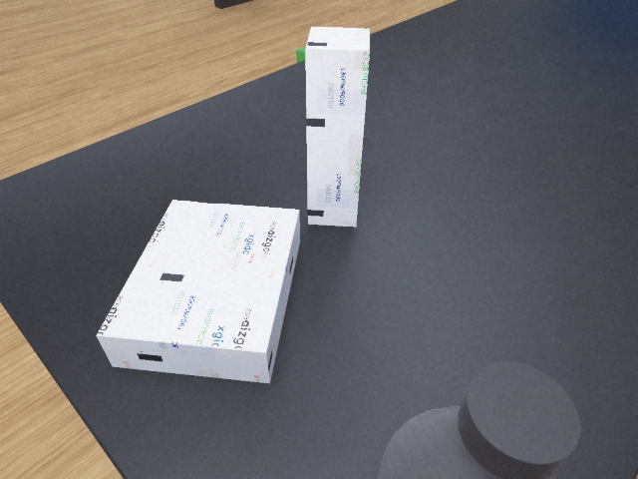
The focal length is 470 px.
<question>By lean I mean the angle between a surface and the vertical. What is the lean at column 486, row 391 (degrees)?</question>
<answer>90</answer>
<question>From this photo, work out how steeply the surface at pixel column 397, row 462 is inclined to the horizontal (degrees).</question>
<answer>63</answer>
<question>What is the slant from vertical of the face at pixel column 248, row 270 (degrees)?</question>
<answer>90</answer>
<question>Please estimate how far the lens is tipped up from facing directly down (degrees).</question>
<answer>48</answer>
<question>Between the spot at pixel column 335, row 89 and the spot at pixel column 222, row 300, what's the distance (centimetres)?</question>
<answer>20.0</answer>
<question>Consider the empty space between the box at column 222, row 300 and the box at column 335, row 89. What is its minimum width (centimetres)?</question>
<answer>2.8</answer>
